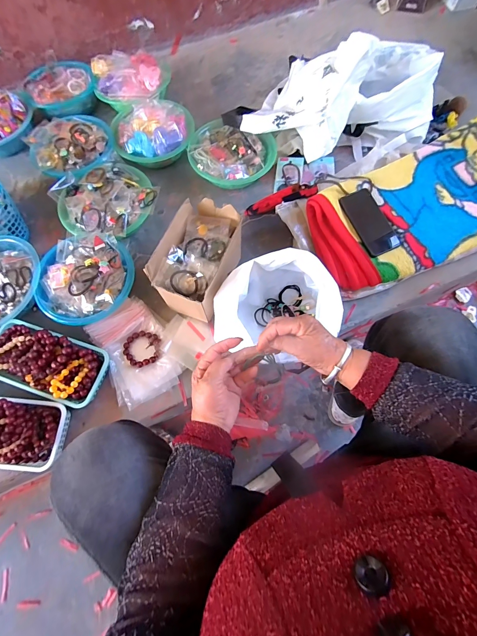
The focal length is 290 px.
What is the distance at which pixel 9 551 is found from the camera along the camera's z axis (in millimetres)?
724

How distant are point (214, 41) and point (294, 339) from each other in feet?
4.356

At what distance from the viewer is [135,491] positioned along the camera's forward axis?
1.184 feet

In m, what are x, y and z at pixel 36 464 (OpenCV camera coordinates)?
(-0.405, 0.292, 0.579)

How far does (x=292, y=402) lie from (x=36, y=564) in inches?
29.71

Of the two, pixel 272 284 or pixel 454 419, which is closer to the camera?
pixel 454 419

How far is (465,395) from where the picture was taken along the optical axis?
33.3 centimetres

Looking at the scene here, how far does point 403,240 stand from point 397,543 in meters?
0.642

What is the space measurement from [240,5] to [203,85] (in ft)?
1.226

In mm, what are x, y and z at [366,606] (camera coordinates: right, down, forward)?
(84, 189, 195)

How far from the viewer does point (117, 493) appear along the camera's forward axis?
1.151 feet

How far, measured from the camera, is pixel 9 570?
28.05 inches

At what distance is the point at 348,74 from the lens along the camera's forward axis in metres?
0.681

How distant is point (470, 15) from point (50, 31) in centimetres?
161.3

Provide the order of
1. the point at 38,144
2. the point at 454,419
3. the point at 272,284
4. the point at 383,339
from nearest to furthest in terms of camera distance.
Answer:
the point at 454,419, the point at 383,339, the point at 272,284, the point at 38,144

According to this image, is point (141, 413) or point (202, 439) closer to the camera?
point (202, 439)

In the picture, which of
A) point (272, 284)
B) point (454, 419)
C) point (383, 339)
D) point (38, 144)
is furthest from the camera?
point (38, 144)

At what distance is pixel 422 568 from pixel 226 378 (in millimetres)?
276

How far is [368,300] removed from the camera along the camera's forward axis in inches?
28.38

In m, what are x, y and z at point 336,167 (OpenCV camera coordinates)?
(0.299, -0.466, 0.896)

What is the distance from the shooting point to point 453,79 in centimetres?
102.4

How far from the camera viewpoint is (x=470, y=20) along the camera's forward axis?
1.214m
